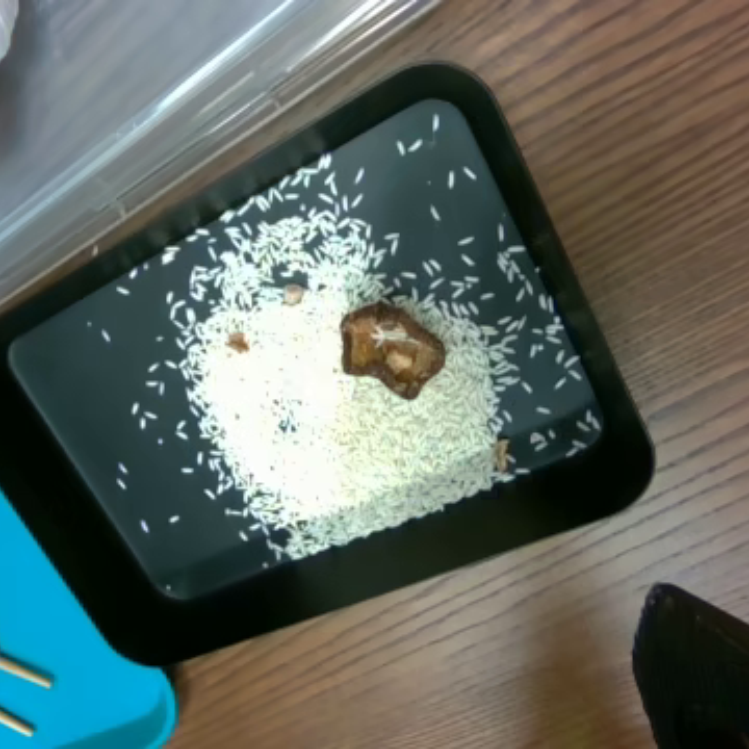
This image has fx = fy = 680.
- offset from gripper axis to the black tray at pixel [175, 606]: 7.5 centimetres left, 19.7 centimetres down.
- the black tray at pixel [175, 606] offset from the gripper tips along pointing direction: 20.9 centimetres.
